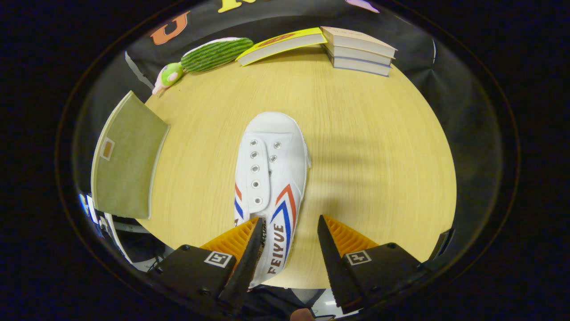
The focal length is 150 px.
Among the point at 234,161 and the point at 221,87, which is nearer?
the point at 234,161

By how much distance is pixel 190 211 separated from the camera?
20.3 centimetres

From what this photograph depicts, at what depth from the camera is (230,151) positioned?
23.1 centimetres

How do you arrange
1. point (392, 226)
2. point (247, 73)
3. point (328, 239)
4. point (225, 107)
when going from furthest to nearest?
point (247, 73), point (225, 107), point (392, 226), point (328, 239)

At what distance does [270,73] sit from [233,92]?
0.365 feet

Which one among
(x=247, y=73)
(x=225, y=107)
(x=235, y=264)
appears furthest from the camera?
(x=247, y=73)

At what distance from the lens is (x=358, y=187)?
0.191 m

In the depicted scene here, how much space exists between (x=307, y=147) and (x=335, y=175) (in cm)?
6.3

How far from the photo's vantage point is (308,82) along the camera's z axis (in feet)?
0.892

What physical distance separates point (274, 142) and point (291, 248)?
0.535 feet

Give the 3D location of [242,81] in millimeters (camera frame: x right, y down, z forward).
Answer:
(-121, -250, 302)

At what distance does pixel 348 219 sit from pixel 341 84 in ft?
1.009

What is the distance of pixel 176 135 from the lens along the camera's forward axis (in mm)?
267

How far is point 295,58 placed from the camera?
322 millimetres

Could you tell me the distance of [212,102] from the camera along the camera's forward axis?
11.27 inches

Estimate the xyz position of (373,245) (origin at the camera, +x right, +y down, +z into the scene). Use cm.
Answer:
(6.5, 7.1, 8.3)

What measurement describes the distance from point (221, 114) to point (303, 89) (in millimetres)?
181

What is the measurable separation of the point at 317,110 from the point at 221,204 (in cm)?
24.3

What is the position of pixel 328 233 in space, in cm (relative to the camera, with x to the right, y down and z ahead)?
(3.4, 6.8, 11.3)

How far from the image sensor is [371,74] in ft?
0.907

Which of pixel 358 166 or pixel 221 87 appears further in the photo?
pixel 221 87

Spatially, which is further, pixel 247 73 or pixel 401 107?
pixel 247 73

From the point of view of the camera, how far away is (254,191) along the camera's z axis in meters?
0.149
